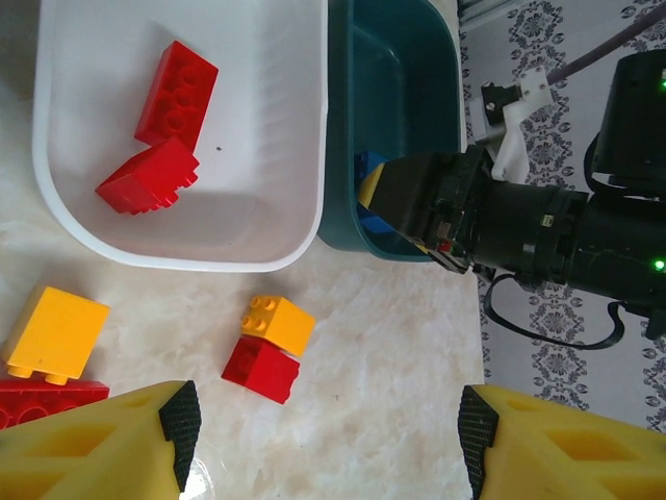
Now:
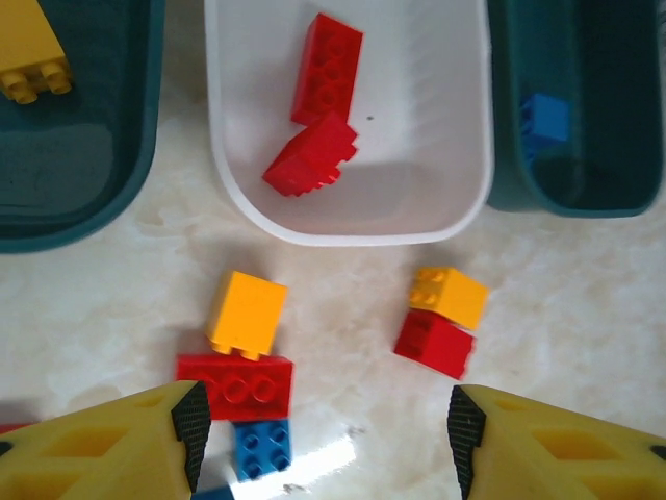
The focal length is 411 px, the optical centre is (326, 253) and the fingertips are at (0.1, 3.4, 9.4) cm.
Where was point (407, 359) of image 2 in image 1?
[235, 385]
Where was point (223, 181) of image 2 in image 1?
[40, 190]
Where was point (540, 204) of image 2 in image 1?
[365, 246]
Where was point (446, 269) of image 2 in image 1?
[278, 298]
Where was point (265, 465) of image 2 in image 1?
out of view
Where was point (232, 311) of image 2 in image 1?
[38, 331]
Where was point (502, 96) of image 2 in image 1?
[338, 149]
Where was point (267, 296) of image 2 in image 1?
[85, 316]
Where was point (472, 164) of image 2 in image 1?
[308, 203]
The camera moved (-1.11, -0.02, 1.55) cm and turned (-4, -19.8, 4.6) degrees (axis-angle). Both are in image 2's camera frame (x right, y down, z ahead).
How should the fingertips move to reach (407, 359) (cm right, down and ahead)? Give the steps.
Match in image 1: (235, 385)
Lens distortion: small
With the camera's turn undone = (235, 385) rotated by (4, 19.8, -4.6) degrees = (388, 353)
Parallax in x = 388 - 407 = -19 px
Pixels from centre = 388 - 326 = 62 px
Depth = (focal length * move right - pixels from centre * move ahead) / parallax = (411 * (-1.11) - 62 * 1.55) / (-19) = (-456.21 - 96.1) / (-19) = -552.31 / (-19) = 29.1 cm
Right of the camera = (x - centre x) * depth / focal length = (407 - 326) * 29.1 / 411 = 5.7 cm
Down from the camera = (y - centre y) * depth / focal length = (359 - 253) * 29.1 / 411 = 7.5 cm
From the fingertips = (right, down, depth) - fingertips = (5.7, 7.5, 29.1) - (0.1, 3.4, 9.4) = (5.6, 4.1, 19.7) cm
Between the fingers? no
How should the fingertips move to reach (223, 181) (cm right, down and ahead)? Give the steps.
Match in image 1: (40, 190)
Lens distortion: small, but the point shifts too little to triangulate reliably
Depth ≈ 18.0 cm
Right of the camera = (x - centre x) * depth / focal length = (223 - 326) * 18.0 / 411 = -4.5 cm
Down from the camera = (y - centre y) * depth / focal length = (181 - 253) * 18.0 / 411 = -3.2 cm
From the fingertips = (right, down, depth) - fingertips = (-4.5, -3.2, 18.0) - (0.1, 3.4, 9.4) = (-4.6, -6.6, 8.6) cm
Between the fingers? no
